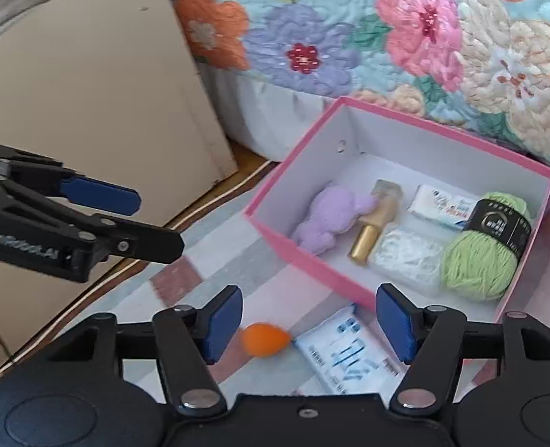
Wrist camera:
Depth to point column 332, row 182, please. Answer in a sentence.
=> Looking through the camera, point column 332, row 182 is about 49.7 centimetres away.
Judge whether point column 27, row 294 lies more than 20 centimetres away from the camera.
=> yes
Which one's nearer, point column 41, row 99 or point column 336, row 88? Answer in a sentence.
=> From the camera's viewpoint, the closer of point column 41, row 99 and point column 336, row 88 is point column 41, row 99.
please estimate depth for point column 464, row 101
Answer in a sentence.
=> From where the picture was taken, point column 464, row 101 is about 33.3 centimetres away.
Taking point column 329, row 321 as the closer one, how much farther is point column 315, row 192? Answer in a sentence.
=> The distance from the camera to point column 315, row 192 exceeds that to point column 329, row 321 by 9.2 centimetres.
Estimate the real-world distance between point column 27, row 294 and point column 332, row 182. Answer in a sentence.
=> Measured point to point, point column 27, row 294 and point column 332, row 182 are 49.3 centimetres apart.
